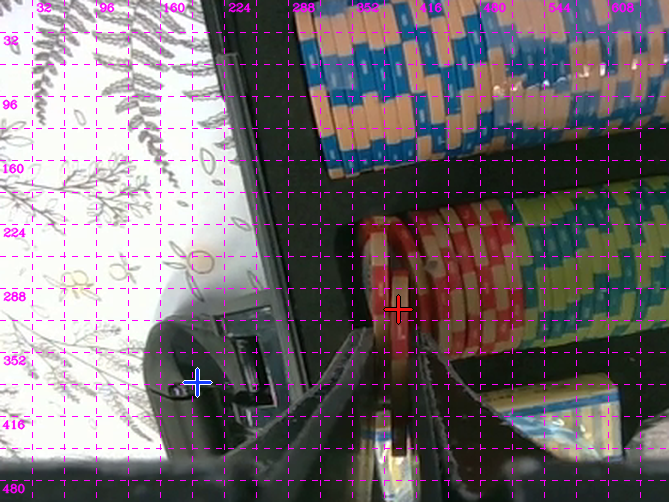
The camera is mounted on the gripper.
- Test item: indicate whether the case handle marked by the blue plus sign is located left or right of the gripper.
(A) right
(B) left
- B
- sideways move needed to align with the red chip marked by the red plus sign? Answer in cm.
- 0.2 centimeters right
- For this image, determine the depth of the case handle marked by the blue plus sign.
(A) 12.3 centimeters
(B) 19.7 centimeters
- B
